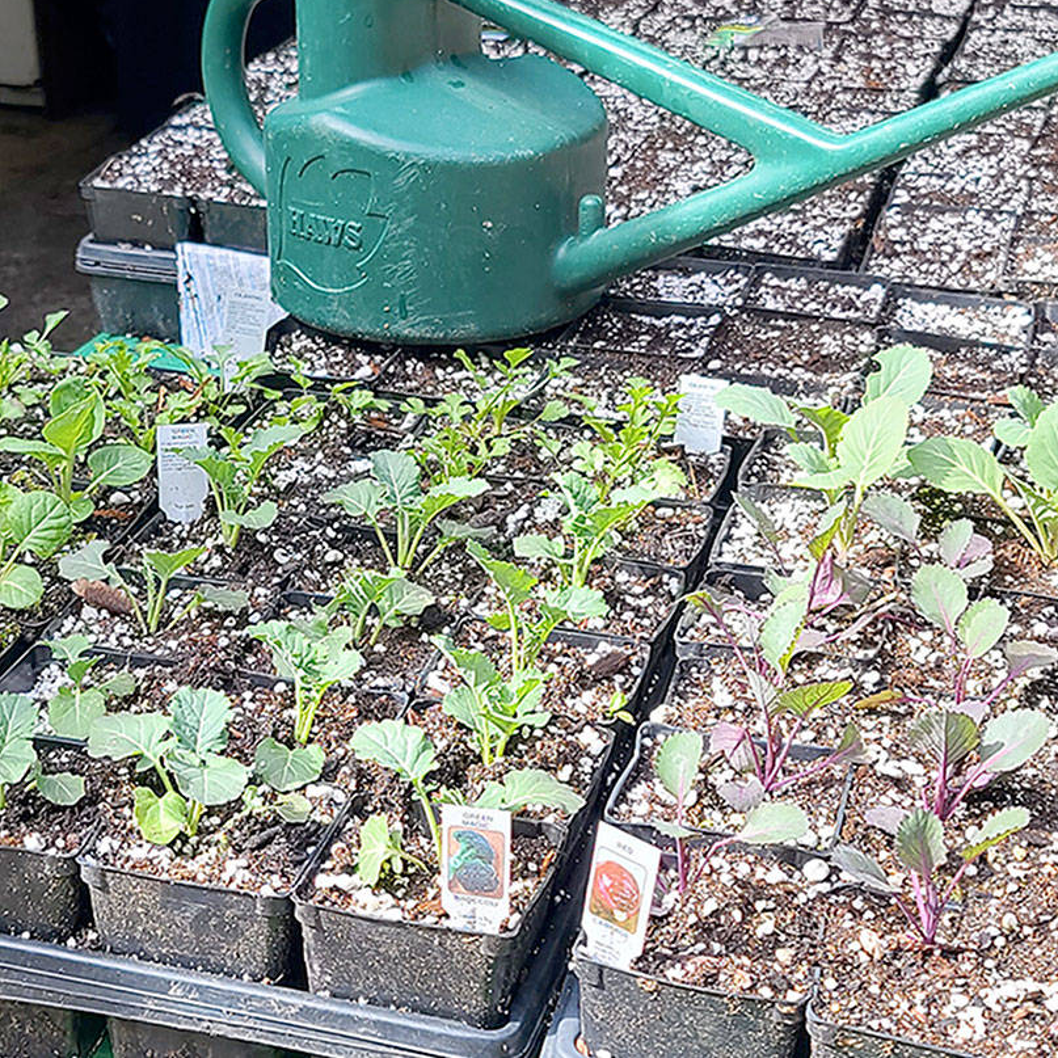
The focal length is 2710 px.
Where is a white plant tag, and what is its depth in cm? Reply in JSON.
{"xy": [619, 898], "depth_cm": 112.7}
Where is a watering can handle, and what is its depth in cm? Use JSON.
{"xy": [230, 46], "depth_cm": 163.5}
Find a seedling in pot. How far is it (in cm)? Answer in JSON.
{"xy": [1052, 471], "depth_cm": 134.3}
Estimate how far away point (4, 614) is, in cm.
139.8
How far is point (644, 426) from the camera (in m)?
1.476
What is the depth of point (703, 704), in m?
1.285
